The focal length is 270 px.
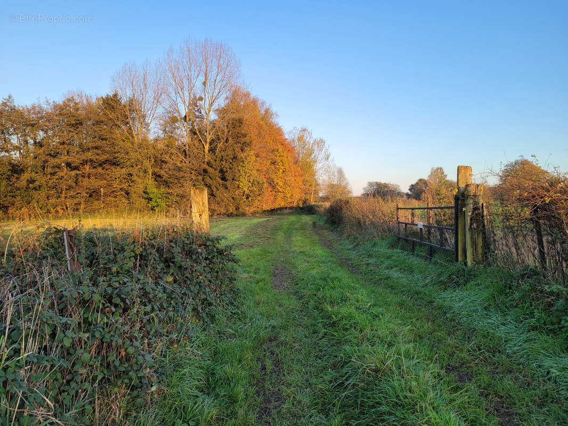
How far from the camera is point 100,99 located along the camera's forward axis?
25359 millimetres

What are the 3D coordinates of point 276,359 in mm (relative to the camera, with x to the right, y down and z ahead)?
(-98, 1857, 3371)

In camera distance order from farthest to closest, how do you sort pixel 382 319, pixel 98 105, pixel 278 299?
pixel 98 105 → pixel 278 299 → pixel 382 319

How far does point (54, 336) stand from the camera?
6.66 feet

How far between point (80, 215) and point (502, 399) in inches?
208

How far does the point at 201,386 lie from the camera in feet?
8.90

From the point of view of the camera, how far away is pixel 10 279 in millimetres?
2572

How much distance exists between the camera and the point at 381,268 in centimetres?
765

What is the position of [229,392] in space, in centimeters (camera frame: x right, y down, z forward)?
(-55, 181, 268)

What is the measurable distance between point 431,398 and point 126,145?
90.5ft

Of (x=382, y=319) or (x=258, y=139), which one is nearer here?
(x=382, y=319)

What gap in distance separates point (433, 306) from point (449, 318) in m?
0.48

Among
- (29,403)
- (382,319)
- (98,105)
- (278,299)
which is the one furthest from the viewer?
(98,105)

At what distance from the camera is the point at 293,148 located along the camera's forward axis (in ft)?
132

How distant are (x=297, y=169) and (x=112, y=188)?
22854 mm

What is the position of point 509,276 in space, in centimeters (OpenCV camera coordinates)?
(390, 110, 459)

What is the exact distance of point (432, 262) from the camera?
23.3 feet

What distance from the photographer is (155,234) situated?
3.95 meters

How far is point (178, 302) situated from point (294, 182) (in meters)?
34.3

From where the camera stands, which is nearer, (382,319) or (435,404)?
(435,404)

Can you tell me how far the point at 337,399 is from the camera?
2639 mm

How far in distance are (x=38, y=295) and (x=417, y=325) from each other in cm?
462
